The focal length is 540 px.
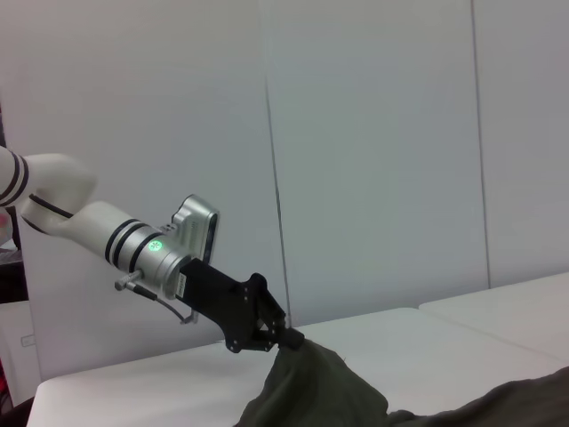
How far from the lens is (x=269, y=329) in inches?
20.97

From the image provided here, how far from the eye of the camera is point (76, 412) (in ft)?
2.044

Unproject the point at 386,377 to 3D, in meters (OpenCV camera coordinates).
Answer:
(0.113, 0.190, 0.635)

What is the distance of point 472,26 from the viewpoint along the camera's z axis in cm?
99.9

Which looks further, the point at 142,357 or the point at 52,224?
the point at 142,357

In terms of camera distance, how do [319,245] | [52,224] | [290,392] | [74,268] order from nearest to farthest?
[290,392] < [52,224] < [74,268] < [319,245]

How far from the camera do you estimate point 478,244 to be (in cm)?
104.2

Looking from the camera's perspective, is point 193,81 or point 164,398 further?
point 193,81

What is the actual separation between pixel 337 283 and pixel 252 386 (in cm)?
36.1

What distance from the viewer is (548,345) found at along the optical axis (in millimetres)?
694

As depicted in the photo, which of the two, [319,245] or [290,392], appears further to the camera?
[319,245]

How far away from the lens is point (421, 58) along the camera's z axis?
978 millimetres

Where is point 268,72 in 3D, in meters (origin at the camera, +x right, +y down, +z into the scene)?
(-0.035, -0.240, 0.905)

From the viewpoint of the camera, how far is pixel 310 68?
0.925 m

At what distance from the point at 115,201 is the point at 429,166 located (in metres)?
0.560

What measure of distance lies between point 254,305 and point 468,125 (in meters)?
0.663

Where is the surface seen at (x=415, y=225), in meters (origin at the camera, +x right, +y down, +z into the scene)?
(0.234, 0.019, 1.004)

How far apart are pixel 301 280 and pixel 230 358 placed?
0.238 metres

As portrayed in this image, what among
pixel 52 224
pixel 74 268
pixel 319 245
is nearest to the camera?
pixel 52 224

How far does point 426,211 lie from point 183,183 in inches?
17.67

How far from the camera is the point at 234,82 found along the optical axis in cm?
89.0

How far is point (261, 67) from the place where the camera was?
35.46 inches

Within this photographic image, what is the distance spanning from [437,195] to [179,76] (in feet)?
1.679
